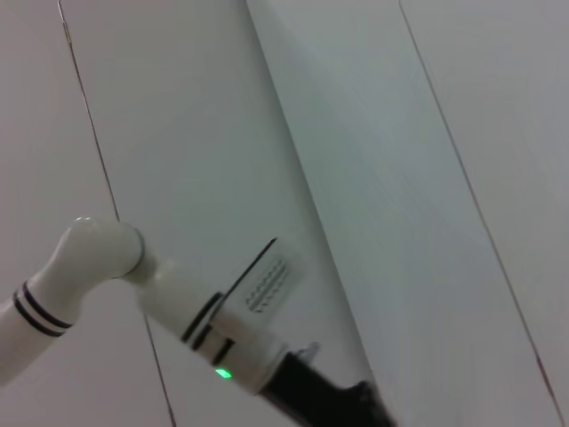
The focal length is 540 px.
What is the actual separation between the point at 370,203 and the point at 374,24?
0.305 meters

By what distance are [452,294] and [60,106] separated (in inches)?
29.99

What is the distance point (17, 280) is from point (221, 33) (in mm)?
631

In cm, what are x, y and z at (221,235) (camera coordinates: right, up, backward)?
(-13.7, -4.1, -107.0)

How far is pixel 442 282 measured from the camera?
2.777ft

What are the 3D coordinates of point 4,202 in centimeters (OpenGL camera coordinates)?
(-49.1, 2.2, -93.3)

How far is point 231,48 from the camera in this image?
114.9 centimetres

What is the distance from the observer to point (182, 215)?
104.8 centimetres

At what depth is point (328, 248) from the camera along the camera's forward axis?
1145 mm

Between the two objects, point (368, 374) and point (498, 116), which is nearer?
point (498, 116)

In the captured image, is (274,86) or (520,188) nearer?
(520,188)

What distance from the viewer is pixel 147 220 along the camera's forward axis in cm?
102.0

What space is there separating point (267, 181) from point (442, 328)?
469 mm

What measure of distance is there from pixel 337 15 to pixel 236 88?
27.1cm

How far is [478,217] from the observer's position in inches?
30.20

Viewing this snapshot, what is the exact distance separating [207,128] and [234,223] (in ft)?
0.665

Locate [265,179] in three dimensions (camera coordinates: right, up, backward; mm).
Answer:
(-53, 75, -1128)

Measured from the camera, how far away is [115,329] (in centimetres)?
95.6

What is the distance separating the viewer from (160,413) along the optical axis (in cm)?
95.6

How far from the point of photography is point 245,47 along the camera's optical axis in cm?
116.2
